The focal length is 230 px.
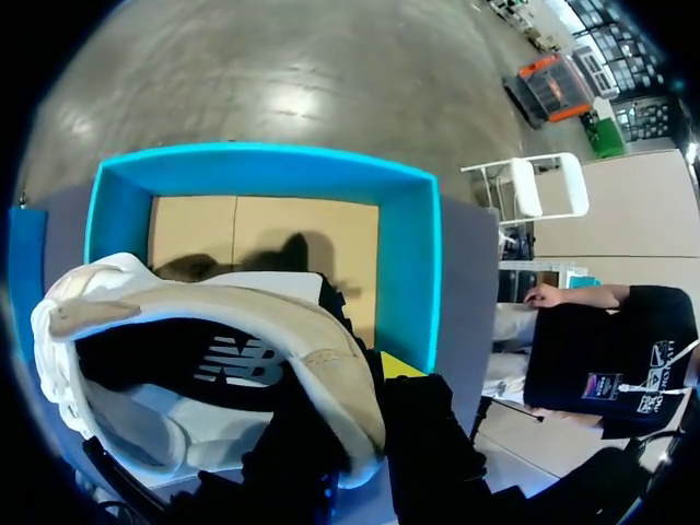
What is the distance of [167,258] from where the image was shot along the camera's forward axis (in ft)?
0.756

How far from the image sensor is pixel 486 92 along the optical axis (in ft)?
5.552

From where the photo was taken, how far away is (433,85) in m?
1.392

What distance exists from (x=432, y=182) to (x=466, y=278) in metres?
0.269

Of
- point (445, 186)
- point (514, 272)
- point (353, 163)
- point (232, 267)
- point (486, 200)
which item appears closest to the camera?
point (353, 163)

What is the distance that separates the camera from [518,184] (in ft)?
3.660

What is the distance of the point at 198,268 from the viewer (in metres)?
0.251

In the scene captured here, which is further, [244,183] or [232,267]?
[232,267]

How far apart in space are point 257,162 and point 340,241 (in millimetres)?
171

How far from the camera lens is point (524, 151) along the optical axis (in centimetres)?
191.7

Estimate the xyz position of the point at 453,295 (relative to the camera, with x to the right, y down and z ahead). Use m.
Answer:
(0.169, 0.052, 0.418)

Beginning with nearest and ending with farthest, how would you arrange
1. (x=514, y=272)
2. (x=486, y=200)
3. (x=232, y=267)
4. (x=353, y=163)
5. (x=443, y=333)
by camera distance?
1. (x=353, y=163)
2. (x=232, y=267)
3. (x=443, y=333)
4. (x=514, y=272)
5. (x=486, y=200)

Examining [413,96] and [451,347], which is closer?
[451,347]

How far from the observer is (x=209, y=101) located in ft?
2.672

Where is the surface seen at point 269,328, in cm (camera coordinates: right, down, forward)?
(-3.4, 2.1, 7.4)

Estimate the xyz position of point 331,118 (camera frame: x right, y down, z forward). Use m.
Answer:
(-0.190, -0.853, 1.098)

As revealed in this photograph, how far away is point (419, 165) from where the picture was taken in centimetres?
131.5

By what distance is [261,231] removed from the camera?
0.936 ft

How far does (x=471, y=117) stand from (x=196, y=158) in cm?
216.6

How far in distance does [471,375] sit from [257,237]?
1.690 ft

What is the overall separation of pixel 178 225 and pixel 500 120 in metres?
2.713

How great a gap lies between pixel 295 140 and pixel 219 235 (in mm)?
1007

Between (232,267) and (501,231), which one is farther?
(501,231)
